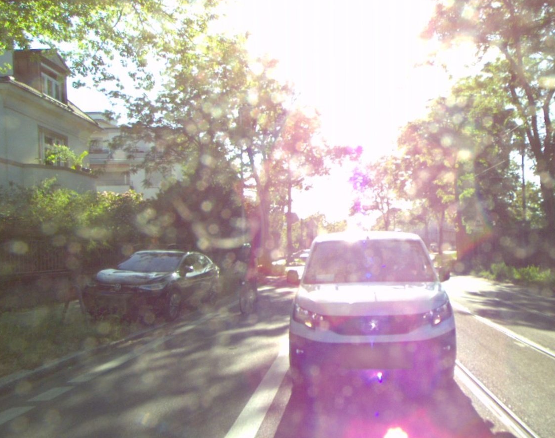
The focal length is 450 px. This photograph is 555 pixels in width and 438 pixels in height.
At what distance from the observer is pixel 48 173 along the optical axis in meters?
21.5

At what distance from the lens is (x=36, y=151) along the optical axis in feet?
72.7

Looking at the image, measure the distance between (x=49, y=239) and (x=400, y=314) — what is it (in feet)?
45.2

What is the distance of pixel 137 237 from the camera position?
23753mm

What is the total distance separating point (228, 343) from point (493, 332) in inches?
197

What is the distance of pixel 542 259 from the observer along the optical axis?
2161 centimetres

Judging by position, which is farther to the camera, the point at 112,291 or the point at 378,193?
the point at 378,193

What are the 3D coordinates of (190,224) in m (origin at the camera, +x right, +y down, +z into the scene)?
(-4.79, 0.46, 28.88)

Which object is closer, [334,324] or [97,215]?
[334,324]

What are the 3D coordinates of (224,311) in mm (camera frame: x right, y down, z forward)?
(-1325, 2641, 13088)

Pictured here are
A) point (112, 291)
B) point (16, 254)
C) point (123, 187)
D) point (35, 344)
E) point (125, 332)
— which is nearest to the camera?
point (35, 344)

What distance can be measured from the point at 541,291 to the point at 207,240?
1976cm

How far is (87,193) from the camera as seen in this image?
23400 millimetres

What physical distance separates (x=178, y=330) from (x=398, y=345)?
732cm

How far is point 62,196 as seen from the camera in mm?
21643

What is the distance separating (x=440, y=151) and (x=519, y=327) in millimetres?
22428

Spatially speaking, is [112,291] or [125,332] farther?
[112,291]

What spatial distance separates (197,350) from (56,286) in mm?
7693

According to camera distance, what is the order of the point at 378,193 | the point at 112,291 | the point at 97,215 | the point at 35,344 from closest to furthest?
the point at 35,344 → the point at 112,291 → the point at 97,215 → the point at 378,193

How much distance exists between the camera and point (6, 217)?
1277cm

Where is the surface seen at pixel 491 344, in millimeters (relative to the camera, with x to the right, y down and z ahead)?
(3609, 2090, 6912)

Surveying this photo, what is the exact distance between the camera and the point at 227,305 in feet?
48.1

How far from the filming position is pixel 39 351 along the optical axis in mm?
7313
